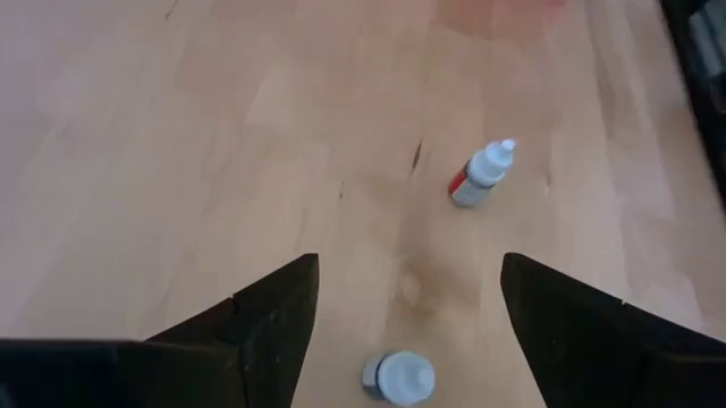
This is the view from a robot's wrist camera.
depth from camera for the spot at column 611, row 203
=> 250 mm
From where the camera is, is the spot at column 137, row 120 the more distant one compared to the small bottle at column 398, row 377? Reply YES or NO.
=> YES
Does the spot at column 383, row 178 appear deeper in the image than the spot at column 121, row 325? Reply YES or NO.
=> YES
